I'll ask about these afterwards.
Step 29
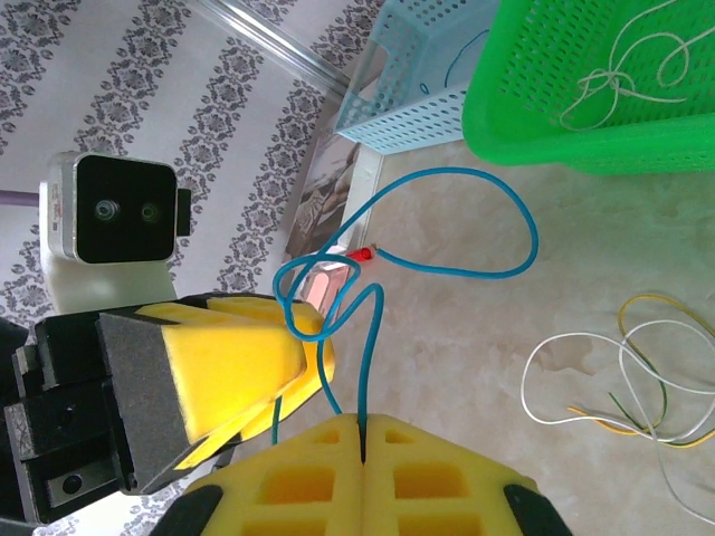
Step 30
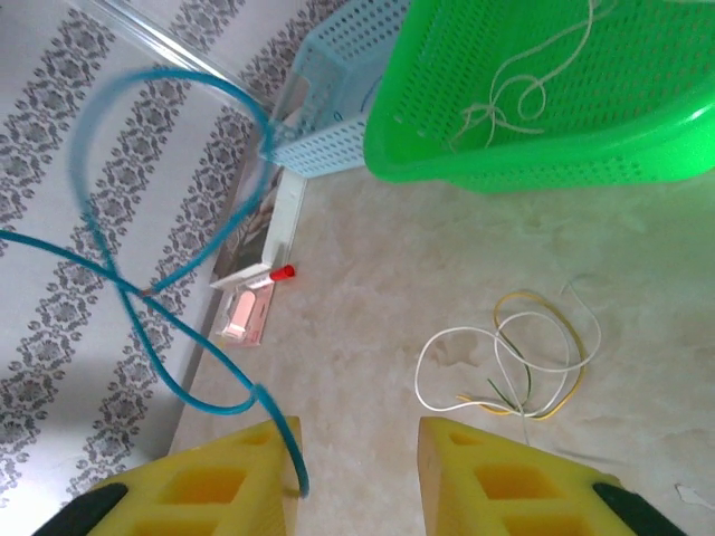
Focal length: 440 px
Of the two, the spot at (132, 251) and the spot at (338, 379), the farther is the spot at (132, 251).
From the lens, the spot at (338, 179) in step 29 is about 62 centimetres away.
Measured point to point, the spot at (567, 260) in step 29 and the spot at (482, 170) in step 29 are 15 centimetres apart.
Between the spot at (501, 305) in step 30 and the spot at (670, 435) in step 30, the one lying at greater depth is the spot at (501, 305) in step 30.
